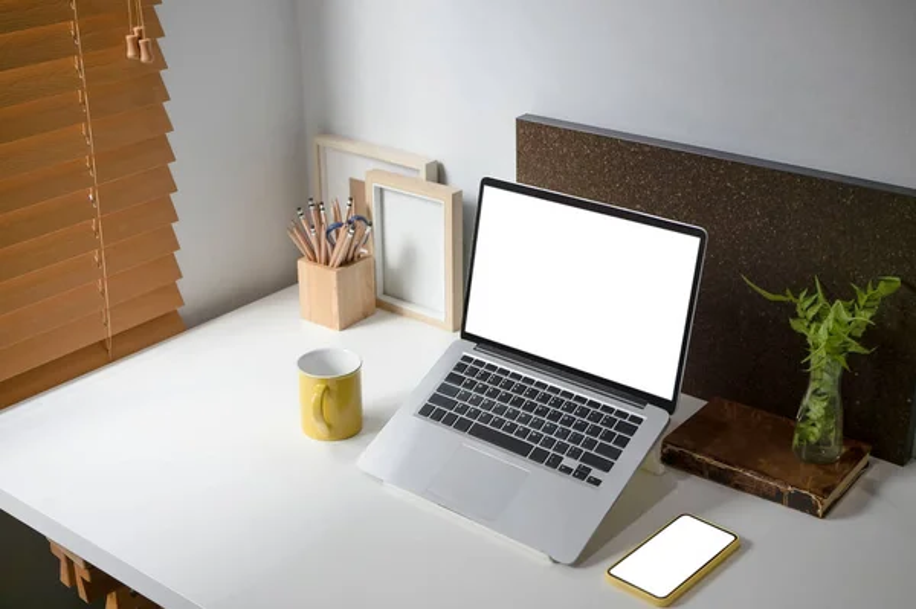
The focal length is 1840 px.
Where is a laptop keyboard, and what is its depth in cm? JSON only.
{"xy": [532, 418], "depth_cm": 211.9}
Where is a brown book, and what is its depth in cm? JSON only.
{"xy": [761, 457], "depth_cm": 210.5}
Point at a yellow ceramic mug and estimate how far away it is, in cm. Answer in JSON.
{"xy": [330, 394], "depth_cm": 215.1}
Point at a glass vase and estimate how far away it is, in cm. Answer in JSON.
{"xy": [820, 417], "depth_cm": 207.1}
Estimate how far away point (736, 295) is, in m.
2.192
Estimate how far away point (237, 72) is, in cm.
247.2
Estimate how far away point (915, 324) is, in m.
2.061
